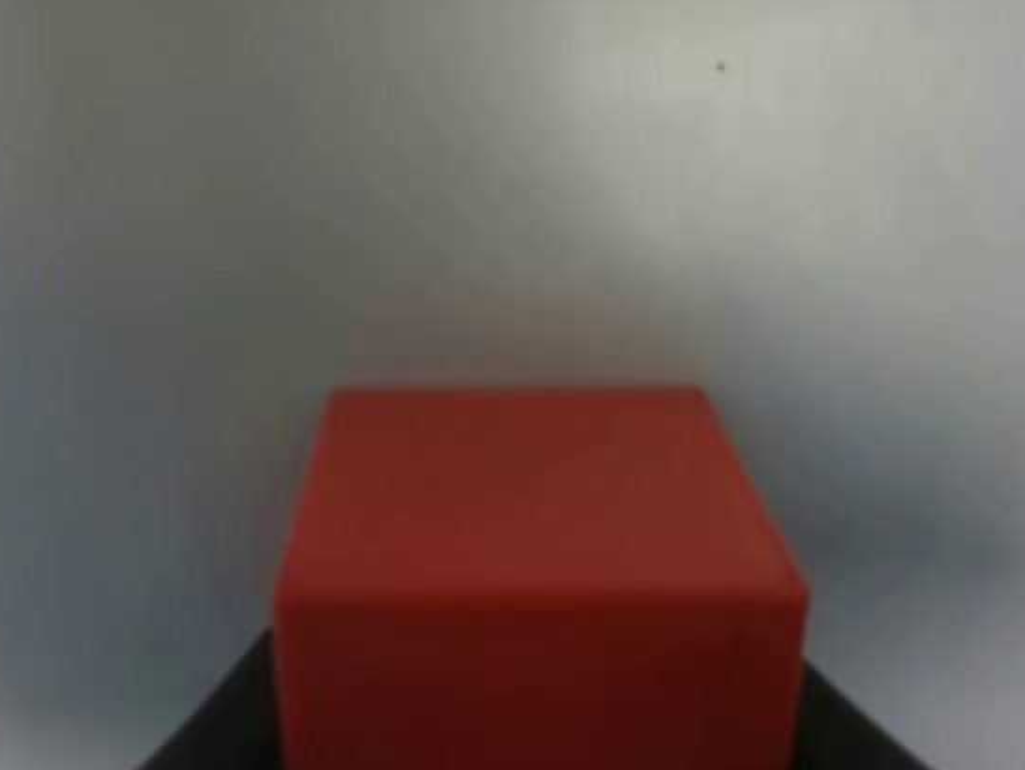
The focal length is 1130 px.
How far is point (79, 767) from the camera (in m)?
0.14
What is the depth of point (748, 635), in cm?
8.7
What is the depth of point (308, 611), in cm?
8.4
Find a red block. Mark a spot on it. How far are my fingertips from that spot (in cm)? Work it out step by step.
Where the fingertips would meet: pixel (526, 669), depth ≈ 12.4 cm
Red block: pixel (541, 596), depth ≈ 8.5 cm
Ahead = object depth - fingertip depth = 8.5 - 12.4 = -3.9 cm
Right of the fingertips ≈ 0.0 cm
Down from the fingertips ≈ -1.5 cm
Straight-line distance = sqrt(ahead^2 + right^2 + down^2) = sqrt((-3.9)^2 + 0.0^2 + (-1.5)^2) = 4.2 cm
